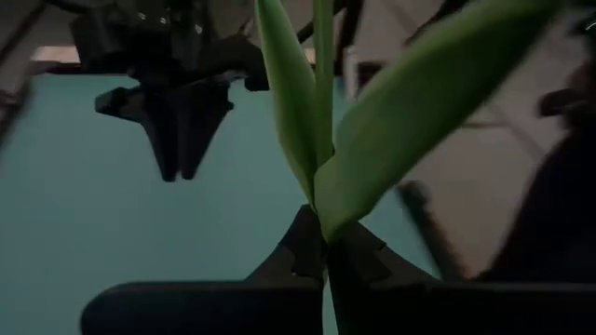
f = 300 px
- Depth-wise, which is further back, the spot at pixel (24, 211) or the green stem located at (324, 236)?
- The spot at pixel (24, 211)
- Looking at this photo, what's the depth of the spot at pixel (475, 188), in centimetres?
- 186.7 cm
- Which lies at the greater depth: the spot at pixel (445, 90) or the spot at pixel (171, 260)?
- The spot at pixel (171, 260)
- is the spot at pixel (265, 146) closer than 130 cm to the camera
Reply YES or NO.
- YES
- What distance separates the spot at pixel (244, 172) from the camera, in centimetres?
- 58.3 cm
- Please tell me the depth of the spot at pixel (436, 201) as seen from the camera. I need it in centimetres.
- 175.2 cm
